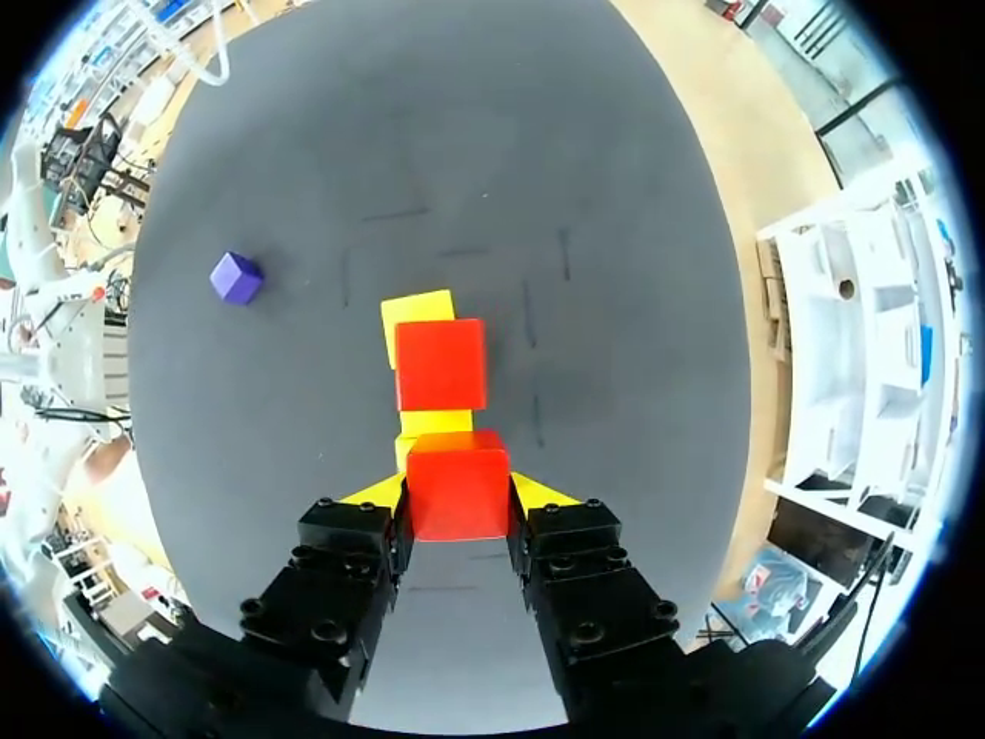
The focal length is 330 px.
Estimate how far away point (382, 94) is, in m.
0.23
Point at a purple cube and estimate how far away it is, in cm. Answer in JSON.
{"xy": [237, 277], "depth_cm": 19.5}
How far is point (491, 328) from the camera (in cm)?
22.3
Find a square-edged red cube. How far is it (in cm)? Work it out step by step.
Position in the image: (439, 353)
Edge pixels: (396, 364), (485, 364)
Size in the image = 485 - 396 = 89 px
Physical size ≈ 3.0 cm
Depth = focal length * physical size / size in the image = 330 * 3.0 / 89 = 11.1 cm
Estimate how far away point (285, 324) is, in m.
0.22
